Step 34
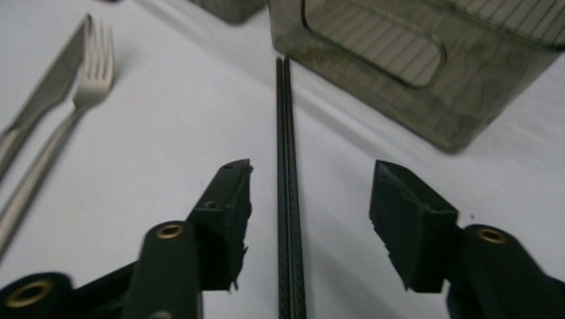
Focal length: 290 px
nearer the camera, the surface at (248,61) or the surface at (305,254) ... The surface at (305,254)
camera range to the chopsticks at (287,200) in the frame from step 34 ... 0.152 m
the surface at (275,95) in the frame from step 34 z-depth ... 0.189 m
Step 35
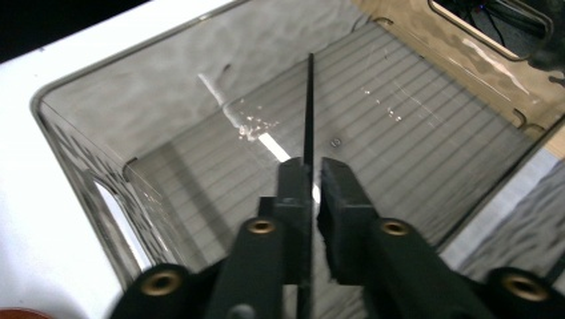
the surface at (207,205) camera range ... 0.184 m
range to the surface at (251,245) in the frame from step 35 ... 0.063 m
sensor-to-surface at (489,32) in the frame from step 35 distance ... 0.207 m
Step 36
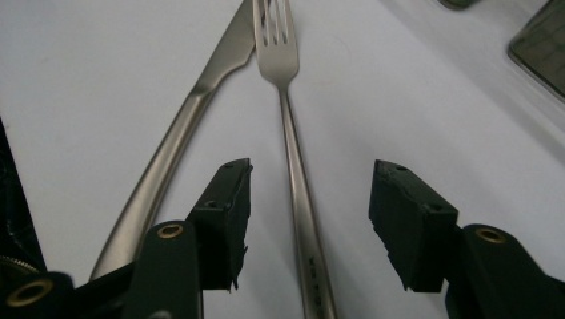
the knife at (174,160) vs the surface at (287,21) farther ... The surface at (287,21)
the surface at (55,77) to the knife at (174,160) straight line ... 0.097 m
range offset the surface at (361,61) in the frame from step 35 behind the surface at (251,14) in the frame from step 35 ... 0.061 m
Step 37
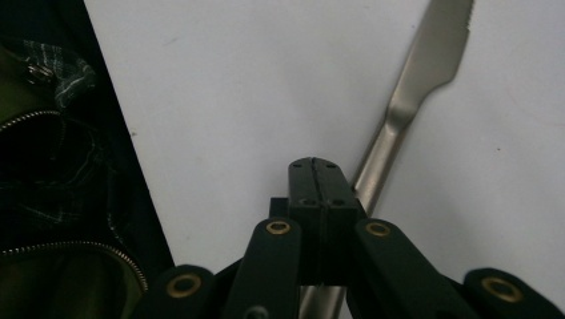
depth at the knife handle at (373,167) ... 0.110 m
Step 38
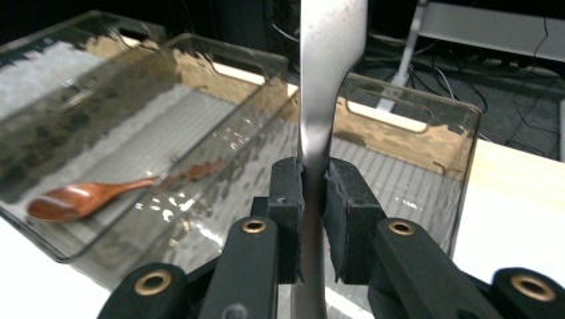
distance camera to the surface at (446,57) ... 1.712 m
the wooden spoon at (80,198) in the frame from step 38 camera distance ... 0.270 m
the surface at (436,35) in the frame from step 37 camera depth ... 0.123 m
